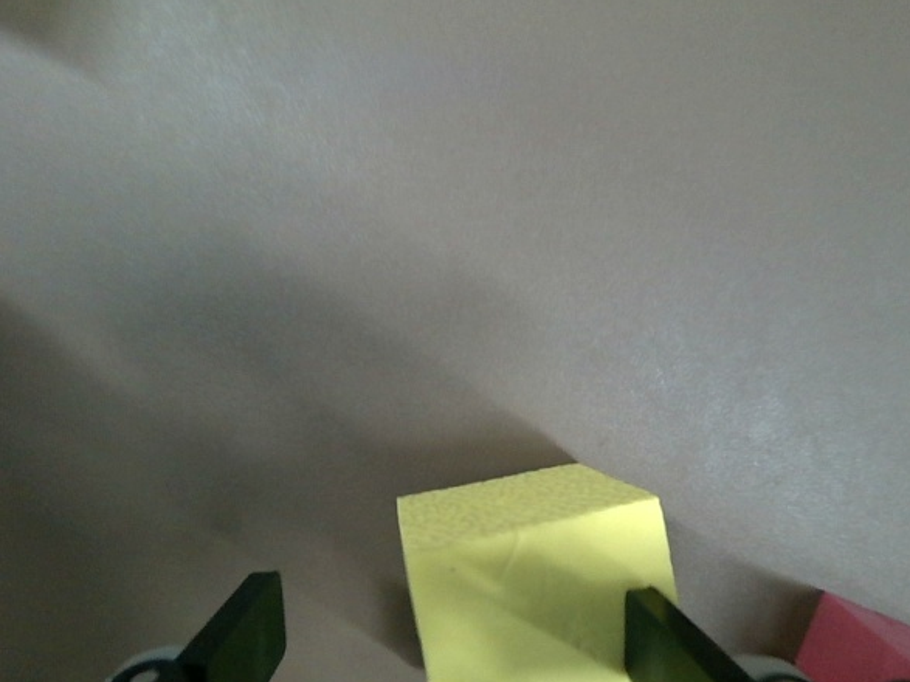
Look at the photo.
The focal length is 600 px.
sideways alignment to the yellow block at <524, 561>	Right by 1.6 centimetres
